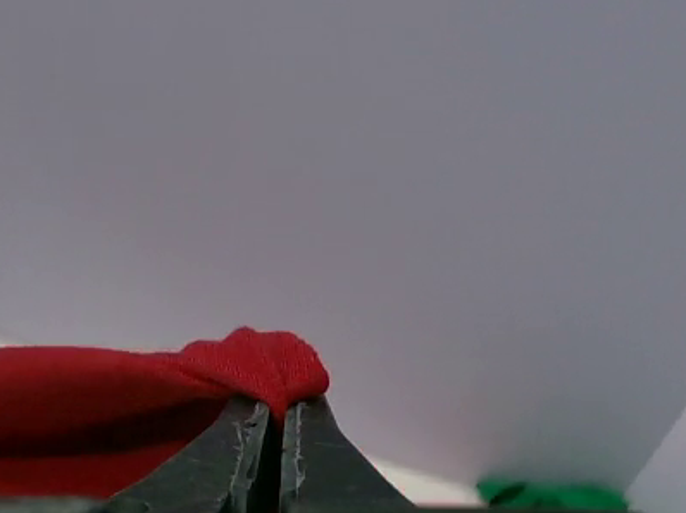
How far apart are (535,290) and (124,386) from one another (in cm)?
59.7

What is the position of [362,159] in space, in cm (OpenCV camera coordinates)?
(1.8, -9.1, 64.9)

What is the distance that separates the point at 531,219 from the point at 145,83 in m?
0.389

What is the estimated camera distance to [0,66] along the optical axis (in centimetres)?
67.4

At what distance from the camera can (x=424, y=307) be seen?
0.725 metres

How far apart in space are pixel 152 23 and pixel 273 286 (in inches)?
11.58

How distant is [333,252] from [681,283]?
0.336m

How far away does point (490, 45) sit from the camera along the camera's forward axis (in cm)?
57.0

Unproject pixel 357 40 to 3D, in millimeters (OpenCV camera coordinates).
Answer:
(12, -183, 589)

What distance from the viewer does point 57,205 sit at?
75.2cm

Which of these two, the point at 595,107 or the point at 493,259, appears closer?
the point at 595,107

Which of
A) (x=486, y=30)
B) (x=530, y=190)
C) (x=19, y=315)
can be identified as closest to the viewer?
(x=486, y=30)

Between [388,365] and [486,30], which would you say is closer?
[486,30]

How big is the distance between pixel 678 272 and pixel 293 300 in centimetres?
38.5

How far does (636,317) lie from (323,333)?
1.075 feet

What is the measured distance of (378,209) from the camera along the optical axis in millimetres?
673

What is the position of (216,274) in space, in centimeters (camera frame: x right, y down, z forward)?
(-14.3, 2.1, 75.7)

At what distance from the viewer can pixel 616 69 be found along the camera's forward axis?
0.560 metres

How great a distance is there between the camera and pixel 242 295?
76.7 centimetres

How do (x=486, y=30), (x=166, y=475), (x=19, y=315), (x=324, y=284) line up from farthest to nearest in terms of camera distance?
(x=19, y=315)
(x=324, y=284)
(x=486, y=30)
(x=166, y=475)

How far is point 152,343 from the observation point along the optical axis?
2.735ft

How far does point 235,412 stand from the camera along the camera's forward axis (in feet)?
0.368

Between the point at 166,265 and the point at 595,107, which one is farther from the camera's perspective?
the point at 166,265
